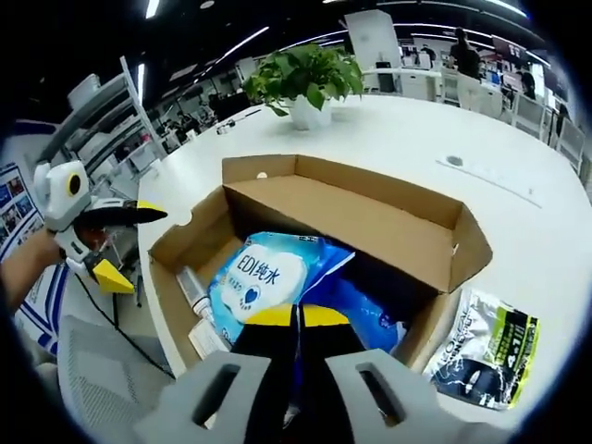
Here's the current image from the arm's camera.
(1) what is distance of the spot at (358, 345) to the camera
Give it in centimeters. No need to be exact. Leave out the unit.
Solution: 6
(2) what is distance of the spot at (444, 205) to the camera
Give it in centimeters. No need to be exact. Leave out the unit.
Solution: 19
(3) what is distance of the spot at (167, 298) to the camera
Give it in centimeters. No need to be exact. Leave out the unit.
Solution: 17
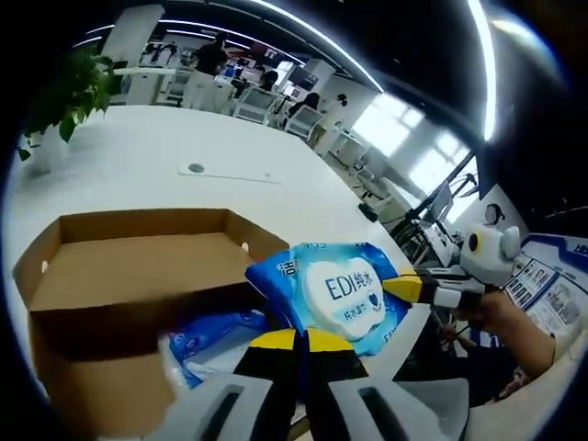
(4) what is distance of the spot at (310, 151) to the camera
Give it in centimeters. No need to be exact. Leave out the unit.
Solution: 99
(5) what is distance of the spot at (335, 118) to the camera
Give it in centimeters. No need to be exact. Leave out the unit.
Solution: 289
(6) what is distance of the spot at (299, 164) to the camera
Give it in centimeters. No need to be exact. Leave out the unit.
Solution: 74
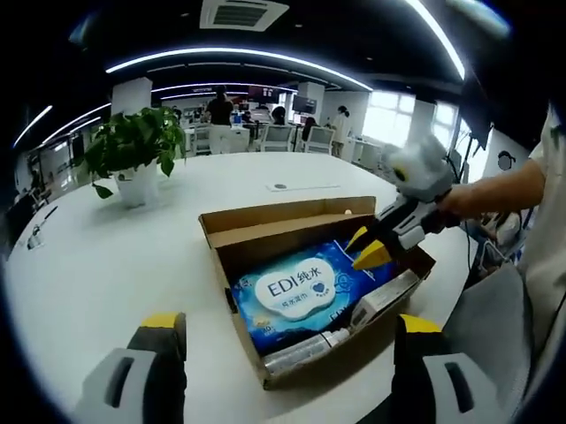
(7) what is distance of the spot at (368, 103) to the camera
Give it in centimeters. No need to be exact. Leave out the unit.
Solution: 406
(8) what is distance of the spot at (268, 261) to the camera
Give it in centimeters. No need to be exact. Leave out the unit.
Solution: 25
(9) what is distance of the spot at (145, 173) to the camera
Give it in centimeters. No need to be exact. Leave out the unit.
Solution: 39
